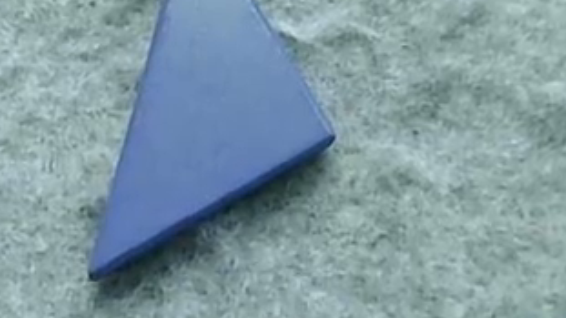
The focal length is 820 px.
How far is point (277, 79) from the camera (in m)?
0.14
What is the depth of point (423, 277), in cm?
13.9
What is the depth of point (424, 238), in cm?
14.0
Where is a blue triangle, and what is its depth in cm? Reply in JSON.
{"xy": [228, 117], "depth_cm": 13.6}
